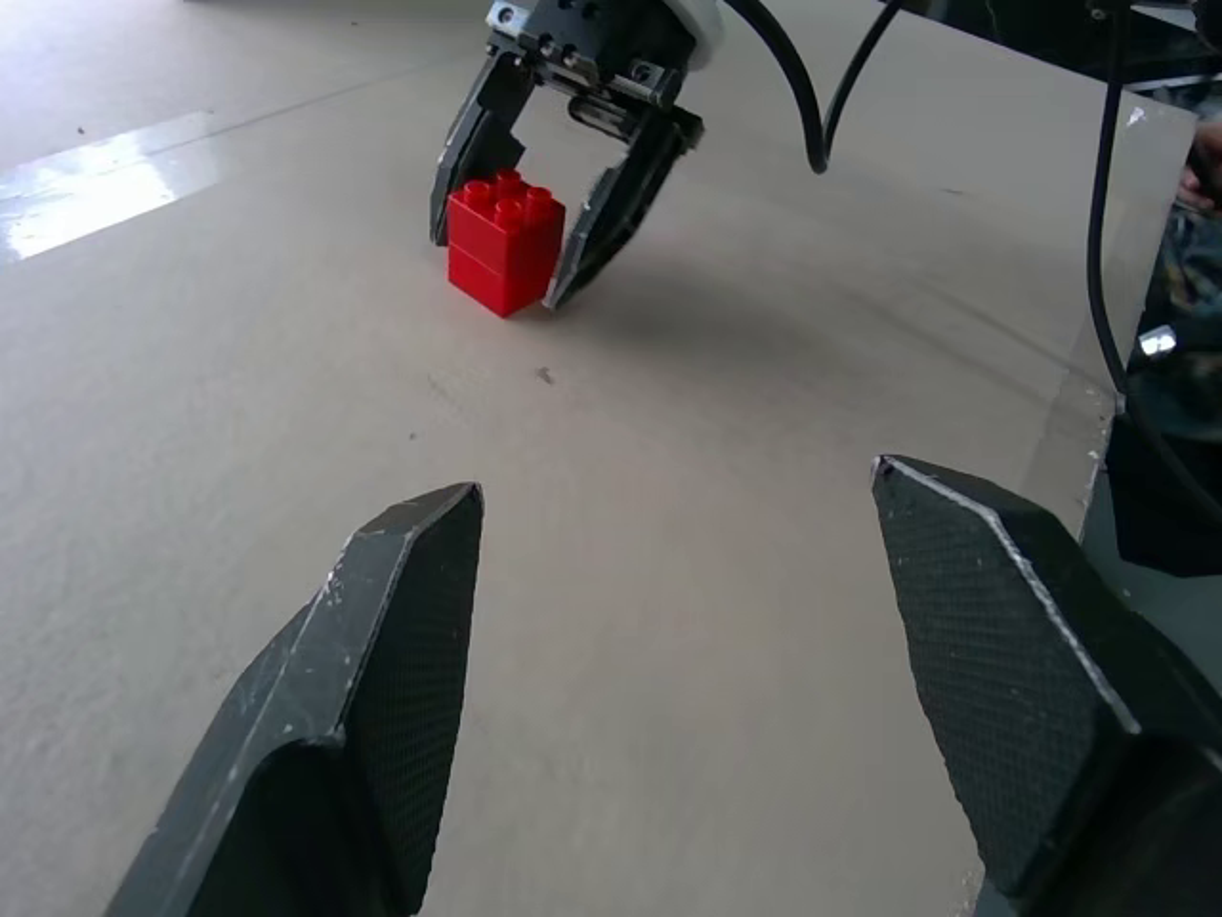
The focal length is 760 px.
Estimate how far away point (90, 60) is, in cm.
38.1
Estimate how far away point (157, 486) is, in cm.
20.8
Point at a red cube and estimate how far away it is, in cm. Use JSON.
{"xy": [506, 224], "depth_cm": 25.9}
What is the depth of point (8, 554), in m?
0.188
